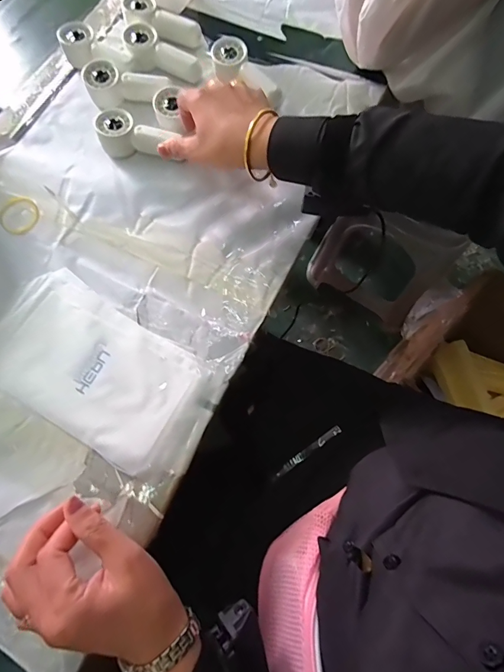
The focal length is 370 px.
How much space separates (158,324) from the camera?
1.322 feet

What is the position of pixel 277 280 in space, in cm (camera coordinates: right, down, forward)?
(3.0, -6.4, 41.9)

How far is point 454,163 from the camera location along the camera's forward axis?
0.269 metres

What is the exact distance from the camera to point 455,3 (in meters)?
0.391

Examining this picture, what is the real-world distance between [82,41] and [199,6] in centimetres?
19.0

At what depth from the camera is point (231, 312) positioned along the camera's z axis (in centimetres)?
40.6

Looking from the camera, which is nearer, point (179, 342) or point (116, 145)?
point (179, 342)

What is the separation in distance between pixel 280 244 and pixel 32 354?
0.294 meters

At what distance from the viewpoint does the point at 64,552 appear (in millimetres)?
292

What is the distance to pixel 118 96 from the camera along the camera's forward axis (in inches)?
18.81

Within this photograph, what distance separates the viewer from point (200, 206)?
0.446m

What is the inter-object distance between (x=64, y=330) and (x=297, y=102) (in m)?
0.422

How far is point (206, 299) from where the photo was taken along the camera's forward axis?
1.350ft

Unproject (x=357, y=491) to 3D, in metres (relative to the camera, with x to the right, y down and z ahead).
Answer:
(0.098, 0.144, 0.351)

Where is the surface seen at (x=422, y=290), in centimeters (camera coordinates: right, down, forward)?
(45.3, -12.3, 97.5)

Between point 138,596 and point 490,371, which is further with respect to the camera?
point 490,371

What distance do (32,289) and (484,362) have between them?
0.985 m

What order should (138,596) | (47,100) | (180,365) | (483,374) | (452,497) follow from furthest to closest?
1. (483,374)
2. (47,100)
3. (180,365)
4. (138,596)
5. (452,497)

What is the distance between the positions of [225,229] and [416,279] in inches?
28.03

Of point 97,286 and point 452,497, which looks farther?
point 97,286

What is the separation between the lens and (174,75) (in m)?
0.487

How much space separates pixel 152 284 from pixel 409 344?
2.153 feet

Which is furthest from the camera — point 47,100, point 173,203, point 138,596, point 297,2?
point 297,2
